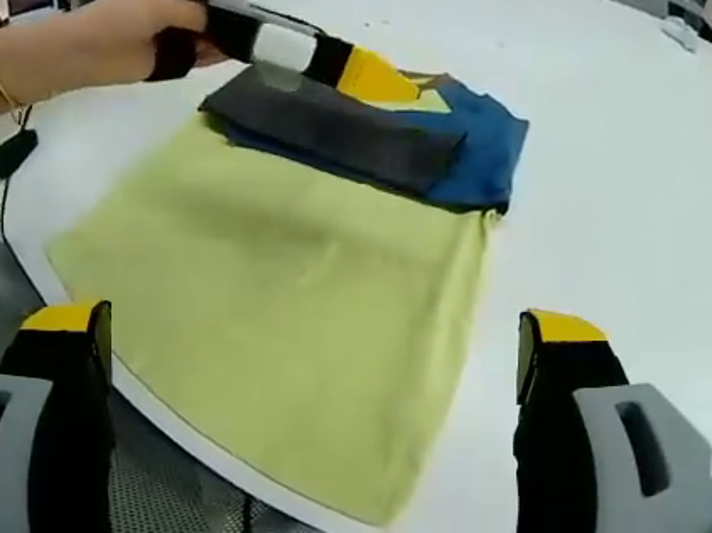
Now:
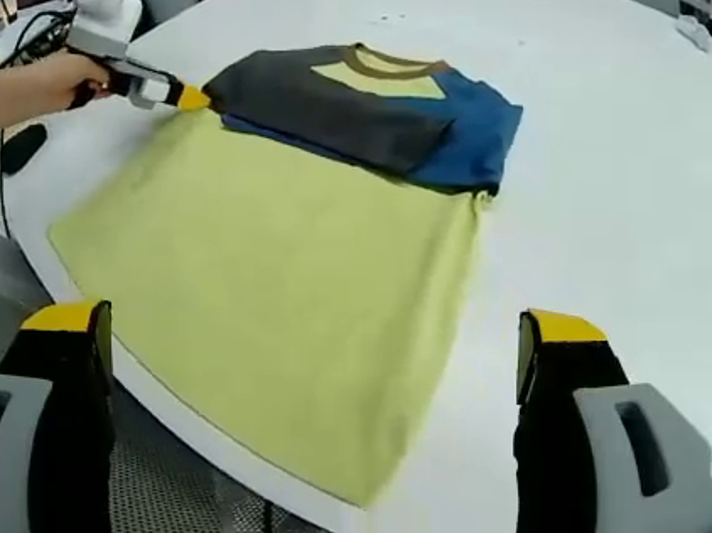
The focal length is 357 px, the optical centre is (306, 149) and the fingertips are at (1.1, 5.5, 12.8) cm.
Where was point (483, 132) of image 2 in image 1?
[490, 148]
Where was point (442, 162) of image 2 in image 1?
[453, 180]
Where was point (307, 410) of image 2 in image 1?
[319, 432]
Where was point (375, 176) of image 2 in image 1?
[386, 194]
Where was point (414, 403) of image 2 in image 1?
[427, 424]
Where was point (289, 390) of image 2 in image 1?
[296, 408]
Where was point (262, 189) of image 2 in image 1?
[268, 205]
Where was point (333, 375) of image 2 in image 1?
[342, 394]
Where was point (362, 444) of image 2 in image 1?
[376, 465]
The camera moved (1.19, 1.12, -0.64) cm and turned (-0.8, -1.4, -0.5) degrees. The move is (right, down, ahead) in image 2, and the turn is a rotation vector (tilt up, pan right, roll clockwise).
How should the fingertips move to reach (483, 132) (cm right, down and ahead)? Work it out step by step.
Same point in image 1: (490, 148)
Lens distortion: too large to triangulate
Depth by eye ≈ 31.3 cm
Right of the camera ≈ 17.0 cm
Down from the camera ≈ -1.6 cm
From the fingertips = (right, down, depth) - fingertips = (17.0, -1.6, 31.3) - (1.1, 5.5, 12.8) = (15.9, -7.1, 18.5) cm
Would closing now pinch that exact spot? no
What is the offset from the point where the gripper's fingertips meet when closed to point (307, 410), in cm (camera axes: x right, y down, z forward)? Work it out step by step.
Same point in image 1: (319, 432)
Lens distortion: too large to triangulate
Depth by eye ≈ 16.9 cm
Right of the camera ≈ 0.1 cm
Down from the camera ≈ 15.4 cm
From the fingertips = (right, down, depth) - fingertips = (0.1, 15.4, 16.9) - (1.1, 5.5, 12.8) = (-1.0, 9.9, 4.1) cm
Would closing now pinch that exact spot? no
